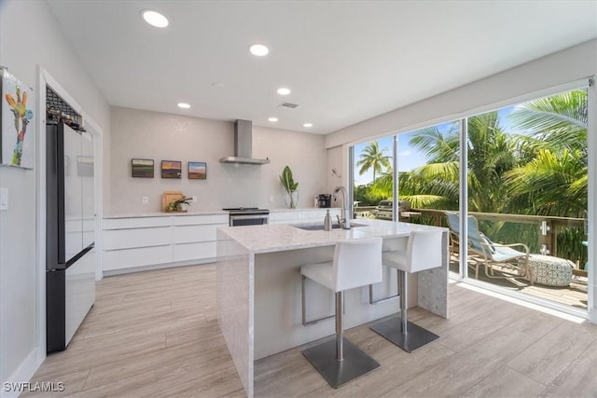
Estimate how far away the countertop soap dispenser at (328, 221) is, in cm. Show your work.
Edge pixels: (327, 209), (327, 231)
Actual size ~ 18.6 cm
Size in the image = 231 - 209 = 22 px
Focal length ~ 260 px
Depth = focal length * actual size / size in the image = 260 * 18.6 / 22 = 219.8 cm
